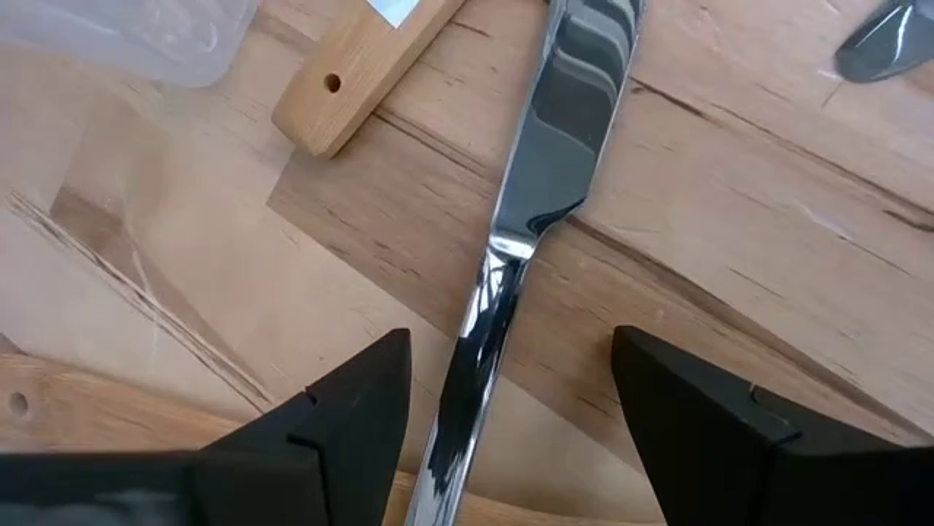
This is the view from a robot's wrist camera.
Answer true or false: the silver utensil at <890, 46> is to the right of the wooden spatula at <358, 63>.
Answer:
True.
In a left-right flipped copy of this picture, which side would the wooden spatula at <358, 63> be on relative to the silver knife at <565, 122>, right or left?
Answer:
Right.
In this photo, which edge of the silver knife at <565, 122> faces toward the silver utensil at <890, 46>: left or right?
Answer:
Right.
